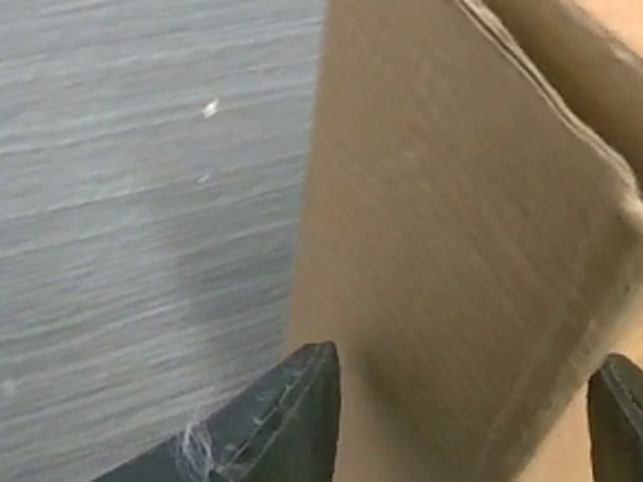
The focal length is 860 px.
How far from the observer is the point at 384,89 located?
4.79 inches

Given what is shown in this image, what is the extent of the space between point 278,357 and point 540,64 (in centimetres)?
18.8

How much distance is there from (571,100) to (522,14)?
12 millimetres

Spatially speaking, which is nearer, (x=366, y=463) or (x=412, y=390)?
(x=412, y=390)

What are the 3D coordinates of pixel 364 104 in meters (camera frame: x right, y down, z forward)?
(0.007, -0.020, 0.128)

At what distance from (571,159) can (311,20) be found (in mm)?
254

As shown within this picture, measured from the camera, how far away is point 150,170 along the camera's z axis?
29.5cm

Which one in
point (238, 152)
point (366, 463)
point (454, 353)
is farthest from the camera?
point (238, 152)

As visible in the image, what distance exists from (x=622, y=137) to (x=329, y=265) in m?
0.075

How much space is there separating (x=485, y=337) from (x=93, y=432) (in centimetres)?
16.6

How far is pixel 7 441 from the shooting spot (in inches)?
9.86

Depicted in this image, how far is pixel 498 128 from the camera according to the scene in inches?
4.06

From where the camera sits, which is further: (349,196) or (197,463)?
(349,196)

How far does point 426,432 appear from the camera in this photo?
0.472ft

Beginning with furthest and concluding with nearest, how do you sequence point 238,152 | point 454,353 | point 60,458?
point 238,152, point 60,458, point 454,353

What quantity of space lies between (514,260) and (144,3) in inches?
9.84

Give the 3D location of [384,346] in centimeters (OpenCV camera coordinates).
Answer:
(1.1, 1.8, 14.7)

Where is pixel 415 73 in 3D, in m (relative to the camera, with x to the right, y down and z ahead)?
(0.013, -0.022, 0.114)

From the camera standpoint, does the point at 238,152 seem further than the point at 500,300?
Yes

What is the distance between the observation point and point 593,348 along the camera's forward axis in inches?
4.07

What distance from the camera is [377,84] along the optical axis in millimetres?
123

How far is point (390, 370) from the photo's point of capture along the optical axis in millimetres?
148

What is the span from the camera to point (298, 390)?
124 mm
